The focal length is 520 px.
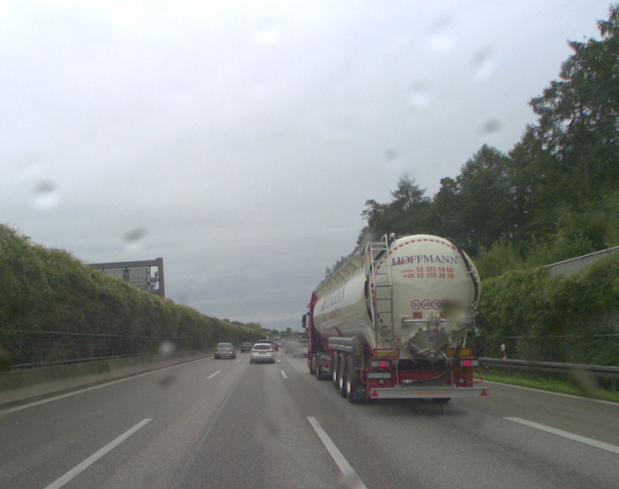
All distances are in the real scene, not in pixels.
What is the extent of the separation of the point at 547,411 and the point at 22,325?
13.9m

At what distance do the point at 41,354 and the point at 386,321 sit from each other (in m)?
11.7

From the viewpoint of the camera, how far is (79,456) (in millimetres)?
6405

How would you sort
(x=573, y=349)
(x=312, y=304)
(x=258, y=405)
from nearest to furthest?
(x=258, y=405) → (x=573, y=349) → (x=312, y=304)

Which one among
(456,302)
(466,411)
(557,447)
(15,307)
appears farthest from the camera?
(15,307)

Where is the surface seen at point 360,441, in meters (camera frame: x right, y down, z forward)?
(0.74, 2.92, 7.60)

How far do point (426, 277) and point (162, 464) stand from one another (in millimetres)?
5993

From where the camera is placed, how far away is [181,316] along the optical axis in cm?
4189

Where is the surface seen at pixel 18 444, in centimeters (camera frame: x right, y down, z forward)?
(-455, 301, 728)

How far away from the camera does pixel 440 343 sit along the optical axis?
32.6 feet

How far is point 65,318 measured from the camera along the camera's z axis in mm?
17817

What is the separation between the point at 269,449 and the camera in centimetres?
703

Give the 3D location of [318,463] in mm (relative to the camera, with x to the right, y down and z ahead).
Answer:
(99, 2685, 6185)

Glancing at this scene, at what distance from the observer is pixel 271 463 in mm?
6186

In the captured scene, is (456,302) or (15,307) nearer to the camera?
(456,302)

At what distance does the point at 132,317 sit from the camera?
26166 millimetres

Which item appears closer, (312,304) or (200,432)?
(200,432)

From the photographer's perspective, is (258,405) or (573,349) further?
(573,349)

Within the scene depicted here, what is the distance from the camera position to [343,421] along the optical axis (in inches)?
379

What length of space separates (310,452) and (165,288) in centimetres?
3614

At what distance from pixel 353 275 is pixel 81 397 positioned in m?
8.32

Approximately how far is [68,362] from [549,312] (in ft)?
58.8

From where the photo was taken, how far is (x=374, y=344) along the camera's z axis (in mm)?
12806
